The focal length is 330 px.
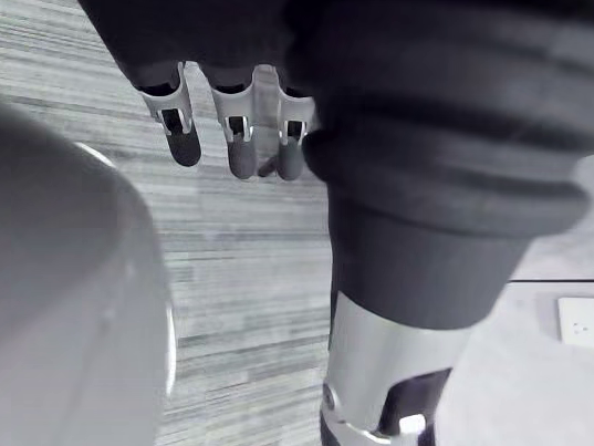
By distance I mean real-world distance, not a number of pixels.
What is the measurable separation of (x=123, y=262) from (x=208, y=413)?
0.553 meters

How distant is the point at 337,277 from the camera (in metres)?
0.071

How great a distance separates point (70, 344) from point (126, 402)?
39mm

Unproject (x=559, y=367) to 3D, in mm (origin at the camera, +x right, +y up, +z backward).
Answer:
(489, -270, -613)

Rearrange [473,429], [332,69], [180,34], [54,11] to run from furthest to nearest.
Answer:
[473,429]
[54,11]
[180,34]
[332,69]

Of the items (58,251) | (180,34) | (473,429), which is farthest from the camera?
(473,429)

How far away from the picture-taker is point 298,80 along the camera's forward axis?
0.200 ft

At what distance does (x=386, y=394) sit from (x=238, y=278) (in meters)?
0.636

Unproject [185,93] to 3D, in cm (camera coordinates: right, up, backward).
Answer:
(-4.5, 5.2, -13.6)

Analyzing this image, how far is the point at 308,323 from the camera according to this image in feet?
2.513

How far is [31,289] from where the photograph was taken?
0.382 ft

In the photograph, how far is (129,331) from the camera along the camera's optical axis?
0.163 metres

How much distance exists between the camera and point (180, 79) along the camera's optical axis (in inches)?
4.55

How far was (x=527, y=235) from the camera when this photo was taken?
0.054 metres

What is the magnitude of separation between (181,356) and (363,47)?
0.670 m

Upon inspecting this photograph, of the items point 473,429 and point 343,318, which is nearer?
point 343,318

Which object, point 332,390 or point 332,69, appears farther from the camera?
point 332,390

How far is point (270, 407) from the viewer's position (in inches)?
27.34

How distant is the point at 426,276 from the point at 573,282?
0.724 m

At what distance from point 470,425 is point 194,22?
37.64 inches

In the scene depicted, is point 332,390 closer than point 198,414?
Yes

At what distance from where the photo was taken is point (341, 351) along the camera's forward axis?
79 mm

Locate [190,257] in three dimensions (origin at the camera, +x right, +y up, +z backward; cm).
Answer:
(-20.5, -6.7, -65.3)
